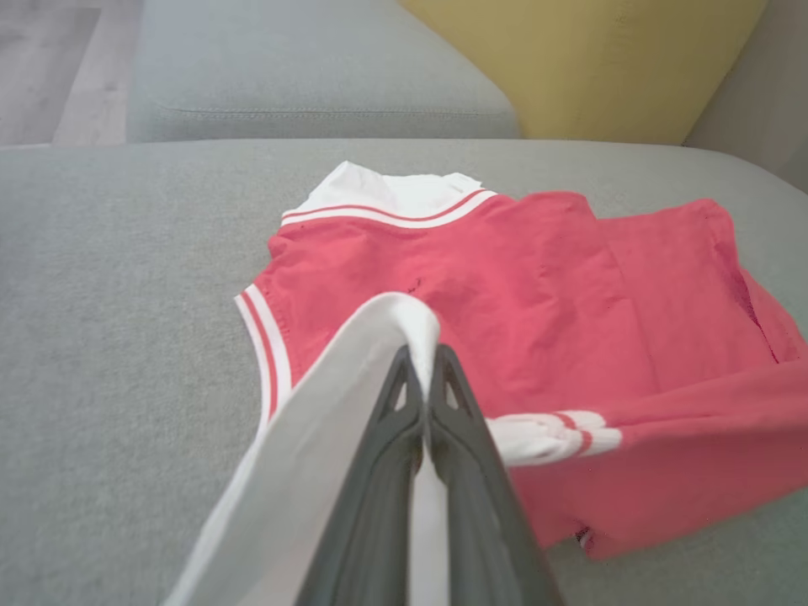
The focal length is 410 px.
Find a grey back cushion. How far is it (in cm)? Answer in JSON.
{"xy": [306, 77], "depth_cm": 54.0}
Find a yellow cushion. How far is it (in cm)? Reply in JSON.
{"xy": [584, 59], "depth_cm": 60.0}
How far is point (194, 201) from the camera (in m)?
0.288
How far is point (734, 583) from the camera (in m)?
0.193
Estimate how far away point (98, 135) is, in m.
0.994
